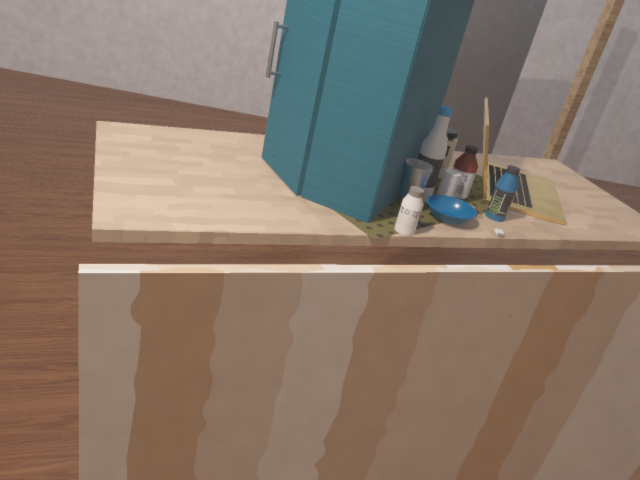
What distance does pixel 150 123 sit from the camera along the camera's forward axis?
4.020 m

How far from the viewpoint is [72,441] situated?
5.552 ft

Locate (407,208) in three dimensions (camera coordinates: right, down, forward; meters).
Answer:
(0.184, -0.066, 1.217)

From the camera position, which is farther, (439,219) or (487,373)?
(439,219)

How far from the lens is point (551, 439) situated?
124.1 centimetres

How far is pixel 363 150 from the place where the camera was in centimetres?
119.7

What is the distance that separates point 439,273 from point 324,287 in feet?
0.607

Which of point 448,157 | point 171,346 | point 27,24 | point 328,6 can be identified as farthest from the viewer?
point 27,24

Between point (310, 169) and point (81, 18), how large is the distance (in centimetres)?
374.9

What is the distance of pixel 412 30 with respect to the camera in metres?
1.067

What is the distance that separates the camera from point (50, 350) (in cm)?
198.6

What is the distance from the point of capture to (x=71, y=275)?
2369mm

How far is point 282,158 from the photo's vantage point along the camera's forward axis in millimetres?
1348

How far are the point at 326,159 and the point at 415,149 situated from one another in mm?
287

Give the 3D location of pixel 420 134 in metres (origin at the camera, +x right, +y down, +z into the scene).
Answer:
(0.245, -0.257, 1.405)

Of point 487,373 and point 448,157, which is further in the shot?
point 448,157

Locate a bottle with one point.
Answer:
(435, 148)

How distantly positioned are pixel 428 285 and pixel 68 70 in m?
4.334
